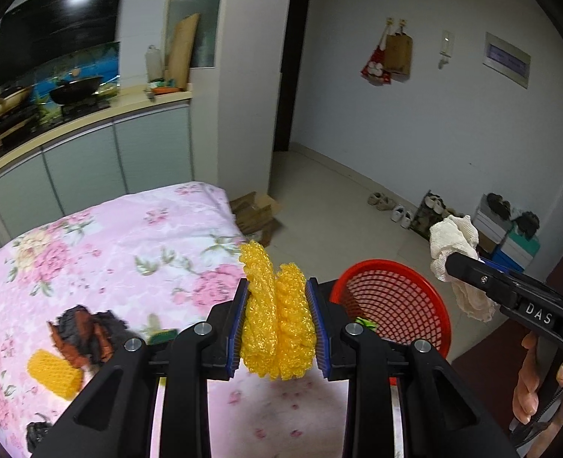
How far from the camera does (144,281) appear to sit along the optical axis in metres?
0.246

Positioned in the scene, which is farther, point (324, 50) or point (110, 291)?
point (324, 50)

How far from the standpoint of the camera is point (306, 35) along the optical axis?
1644mm

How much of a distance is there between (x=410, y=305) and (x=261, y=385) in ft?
0.985

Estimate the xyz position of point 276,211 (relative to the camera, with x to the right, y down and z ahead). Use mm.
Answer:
(-28, -91, 1183)

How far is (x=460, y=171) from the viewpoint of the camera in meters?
1.304

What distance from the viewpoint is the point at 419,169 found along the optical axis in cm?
156.8

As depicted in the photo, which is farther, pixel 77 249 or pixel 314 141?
pixel 314 141

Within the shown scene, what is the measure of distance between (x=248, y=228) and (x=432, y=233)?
97.2 cm

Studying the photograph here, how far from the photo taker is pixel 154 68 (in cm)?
98.9

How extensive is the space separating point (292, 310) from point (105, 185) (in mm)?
1128

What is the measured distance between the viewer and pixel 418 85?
1.253 m

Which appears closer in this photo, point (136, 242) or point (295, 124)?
point (136, 242)

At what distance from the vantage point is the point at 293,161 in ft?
7.209

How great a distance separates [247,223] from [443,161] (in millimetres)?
1504

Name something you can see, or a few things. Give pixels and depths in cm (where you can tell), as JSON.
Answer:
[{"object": "dark crumpled wrapper", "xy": [85, 333]}, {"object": "red plastic basket", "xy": [419, 280], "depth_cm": 33.2}, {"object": "folded yellow foam fruit net", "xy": [276, 318]}, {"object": "small green scrap", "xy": [364, 323]}, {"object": "pink floral bedspread", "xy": [126, 243], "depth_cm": 28.3}]

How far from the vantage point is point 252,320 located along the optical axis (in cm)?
9.3

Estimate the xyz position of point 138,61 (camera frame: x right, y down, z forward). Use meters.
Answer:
(-0.883, -1.053, 0.950)
